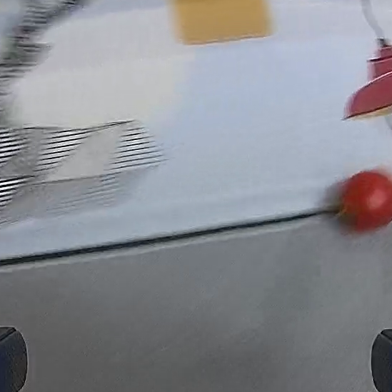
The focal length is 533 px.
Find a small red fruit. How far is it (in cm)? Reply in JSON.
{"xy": [369, 200], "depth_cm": 24.7}
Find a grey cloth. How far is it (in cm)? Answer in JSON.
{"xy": [218, 299], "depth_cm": 24.4}
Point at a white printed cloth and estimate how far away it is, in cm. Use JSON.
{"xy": [75, 86], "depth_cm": 30.6}
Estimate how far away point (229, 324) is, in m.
0.24
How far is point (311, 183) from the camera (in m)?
0.28
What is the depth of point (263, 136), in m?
0.29
